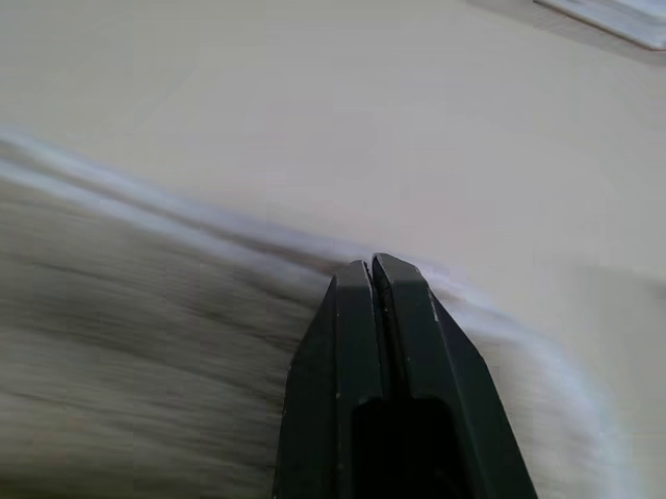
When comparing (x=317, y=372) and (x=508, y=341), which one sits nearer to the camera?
(x=317, y=372)

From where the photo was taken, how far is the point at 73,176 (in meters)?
0.100

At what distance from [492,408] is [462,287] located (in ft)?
0.153

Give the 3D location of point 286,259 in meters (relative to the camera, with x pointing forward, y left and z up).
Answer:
(0.099, 0.010, -0.002)

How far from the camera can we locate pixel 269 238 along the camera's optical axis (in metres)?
0.101

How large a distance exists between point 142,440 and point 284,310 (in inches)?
1.44

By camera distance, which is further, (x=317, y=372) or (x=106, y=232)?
(x=106, y=232)

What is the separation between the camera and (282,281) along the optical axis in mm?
96

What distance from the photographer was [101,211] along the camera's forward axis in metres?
0.094

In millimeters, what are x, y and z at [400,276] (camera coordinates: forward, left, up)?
(80, -14, -5)

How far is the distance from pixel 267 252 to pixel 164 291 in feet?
0.081

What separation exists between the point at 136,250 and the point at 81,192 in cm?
2.1

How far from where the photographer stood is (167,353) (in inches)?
3.19

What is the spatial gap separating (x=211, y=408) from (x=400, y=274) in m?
0.043

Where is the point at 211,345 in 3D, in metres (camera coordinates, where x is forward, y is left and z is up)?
(0.084, 0.024, -0.020)

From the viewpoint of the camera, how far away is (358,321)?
6.9cm

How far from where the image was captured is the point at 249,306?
3.55 inches

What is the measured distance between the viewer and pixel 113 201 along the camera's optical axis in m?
0.096

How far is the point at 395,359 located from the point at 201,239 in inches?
2.14

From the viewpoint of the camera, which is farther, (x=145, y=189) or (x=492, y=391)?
(x=145, y=189)

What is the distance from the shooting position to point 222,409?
76 millimetres
